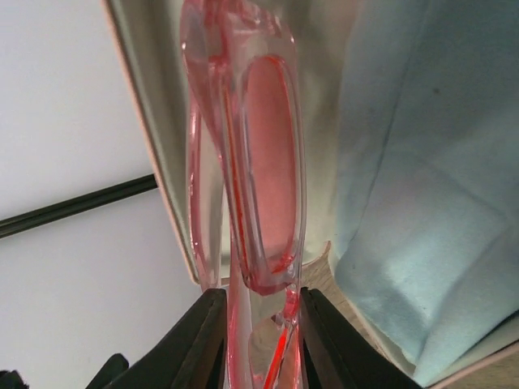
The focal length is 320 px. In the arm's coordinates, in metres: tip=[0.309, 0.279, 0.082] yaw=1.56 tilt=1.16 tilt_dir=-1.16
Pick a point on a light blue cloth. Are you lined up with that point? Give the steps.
Light blue cloth: pixel (426, 243)
Spot straight below the gripper: (415, 238)
Error right in the picture ≈ 0.003 m
Error up in the picture ≈ 0.001 m
Picture right, in the arm's axes = (cos(yaw), sin(yaw)) = (cos(1.56), sin(1.56)) = (0.011, 1.000)
Picture up, in the arm's axes = (-sin(yaw), cos(yaw)) = (-1.000, 0.011)
Move = error right × picture right + error up × picture up = 0.003 × (0.011, 1.000) + 0.001 × (-1.000, 0.011) = (-0.001, 0.003) m
Target = tip + move = (0.309, 0.279) + (-0.001, 0.003) = (0.308, 0.282) m
Length of the move = √((-0.001)² + 0.003²) = 0.003 m
Lined up (within 0.02 m)? 0.003 < 0.02, so yes
